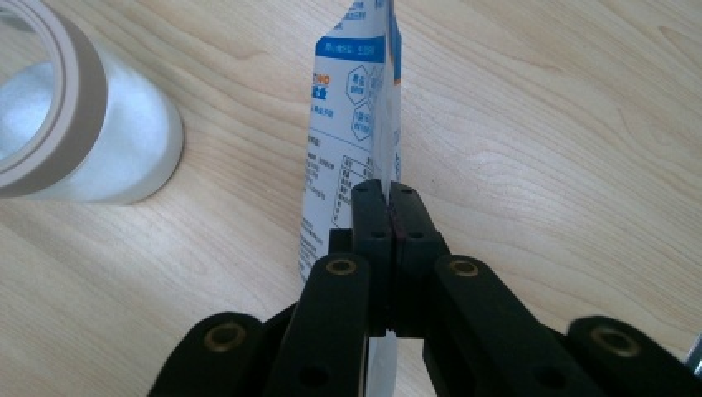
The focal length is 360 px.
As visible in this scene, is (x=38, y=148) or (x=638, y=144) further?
(x=638, y=144)

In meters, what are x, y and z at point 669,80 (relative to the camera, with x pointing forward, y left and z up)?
(0.230, -0.206, 0.077)

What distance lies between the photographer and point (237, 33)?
0.732ft

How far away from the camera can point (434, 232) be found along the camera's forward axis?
0.278 feet

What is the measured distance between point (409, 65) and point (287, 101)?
0.08 m

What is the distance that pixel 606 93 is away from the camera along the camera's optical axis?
0.749ft

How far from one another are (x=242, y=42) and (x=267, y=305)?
0.16 m

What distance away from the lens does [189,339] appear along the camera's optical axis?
57 mm

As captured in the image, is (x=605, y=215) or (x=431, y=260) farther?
(x=605, y=215)

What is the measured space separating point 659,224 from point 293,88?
24.5 centimetres

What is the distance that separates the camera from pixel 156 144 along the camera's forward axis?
0.617 feet

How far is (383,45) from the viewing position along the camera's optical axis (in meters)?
0.12

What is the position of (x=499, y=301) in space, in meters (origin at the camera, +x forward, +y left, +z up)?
(0.064, -0.027, -0.018)

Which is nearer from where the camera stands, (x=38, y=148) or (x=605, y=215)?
(x=38, y=148)

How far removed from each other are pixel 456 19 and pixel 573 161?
117mm

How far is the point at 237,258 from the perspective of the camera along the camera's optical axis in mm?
215

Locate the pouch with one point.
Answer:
[353, 124]

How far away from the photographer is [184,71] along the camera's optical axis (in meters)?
0.22
